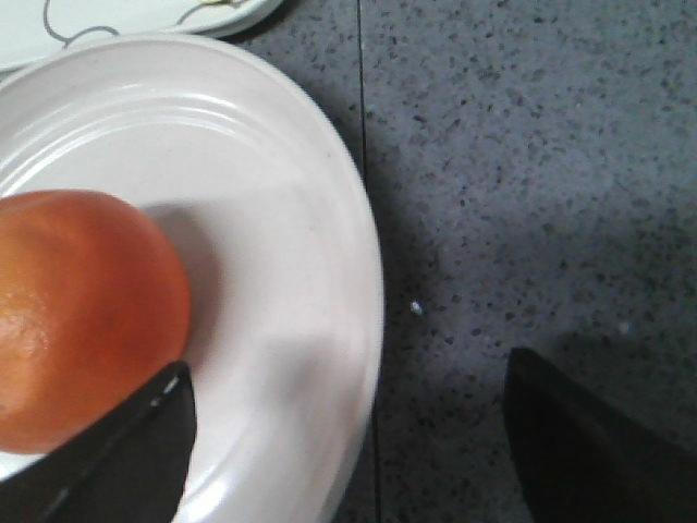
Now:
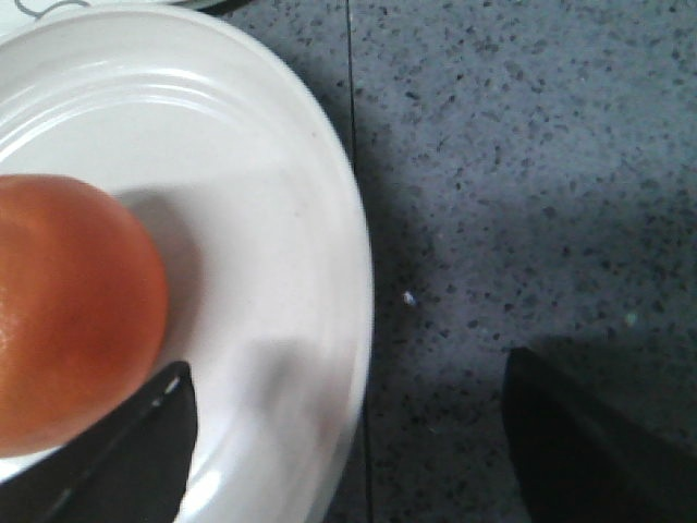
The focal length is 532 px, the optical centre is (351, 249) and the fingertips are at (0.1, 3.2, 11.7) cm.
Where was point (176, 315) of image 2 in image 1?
[198, 321]
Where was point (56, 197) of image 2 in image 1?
[91, 210]
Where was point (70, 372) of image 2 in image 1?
[101, 372]
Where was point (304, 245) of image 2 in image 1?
[318, 257]
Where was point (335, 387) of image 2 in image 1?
[346, 388]
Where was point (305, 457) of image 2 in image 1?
[318, 455]
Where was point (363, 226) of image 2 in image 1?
[374, 239]
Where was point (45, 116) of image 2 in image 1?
[75, 134]
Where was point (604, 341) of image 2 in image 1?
[599, 348]
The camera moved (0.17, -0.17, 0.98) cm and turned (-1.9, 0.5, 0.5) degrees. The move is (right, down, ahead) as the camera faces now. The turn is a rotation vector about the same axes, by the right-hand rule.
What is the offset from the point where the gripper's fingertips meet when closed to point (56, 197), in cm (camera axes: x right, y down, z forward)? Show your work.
Same point in image 1: (91, 210)
Lens distortion: small
Without the rotation = (91, 210) rotated by (1.9, -0.5, -0.5) degrees = (84, 194)
Shift in x = 84 - 56 = 28 px
Pixels from centre = 84 - 351 = -267 px
Depth = (focal length × move right - pixels from centre × move ahead) / shift = (532 × 0.17 - (-267) × 0.98) / 28 = (90.44 - (-261.66)) / 28 = 352.1 / 28 = 12.6 cm
Right of the camera = (x - centre x) × depth / focal length = (56 - 351) × 12.6 / 532 = -7.0 cm
Down from the camera = (y - centre y) × depth / focal length = (197 - 249) × 12.6 / 532 = -1.2 cm
From the fingertips = (right, down, depth) - fingertips = (-7.0, -1.2, 12.6) - (0.1, 3.2, 11.7) = (-7.1, -4.4, 0.9) cm
Would closing now pinch that exact spot? no
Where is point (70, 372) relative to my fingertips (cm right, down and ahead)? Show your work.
Same point in image 1: (101, 372)
Lens distortion: small
Without the rotation = (101, 372) rotated by (1.9, -0.5, -0.5) degrees = (98, 356)
Shift in x = 98 - 70 = 28 px
Pixels from centre = 98 - 351 = -253 px
Depth = (focal length × move right - pixels from centre × move ahead) / shift = (532 × 0.17 - (-253) × 0.98) / 28 = (90.44 - (-247.94)) / 28 = 338.38 / 28 = 12.1 cm
Right of the camera = (x - centre x) × depth / focal length = (70 - 351) × 12.1 / 532 = -6.4 cm
Down from the camera = (y - centre y) × depth / focal length = (372 - 249) × 12.1 / 532 = 2.8 cm
From the fingertips = (right, down, depth) - fingertips = (-6.4, 2.8, 12.1) - (0.1, 3.2, 11.7) = (-6.5, -0.4, 0.4) cm
Would closing now pinch that exact spot? no
